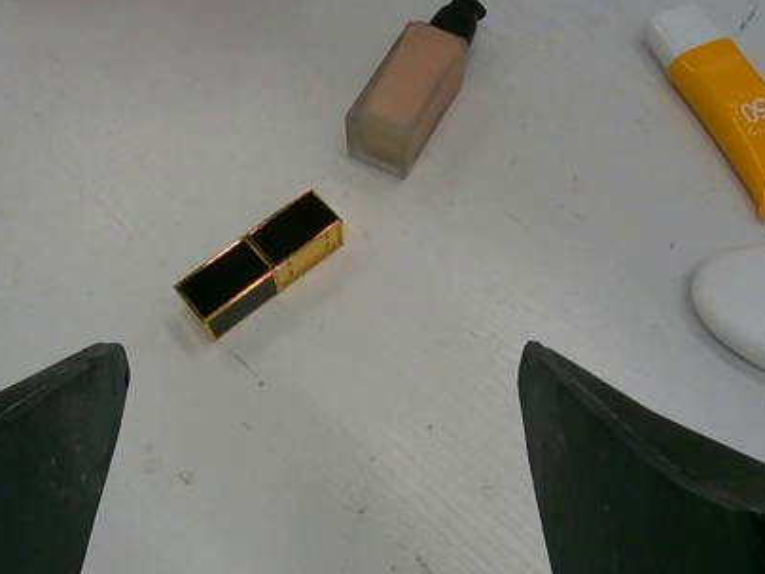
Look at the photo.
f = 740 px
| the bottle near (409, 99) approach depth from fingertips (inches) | 8 |
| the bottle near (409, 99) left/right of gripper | right |
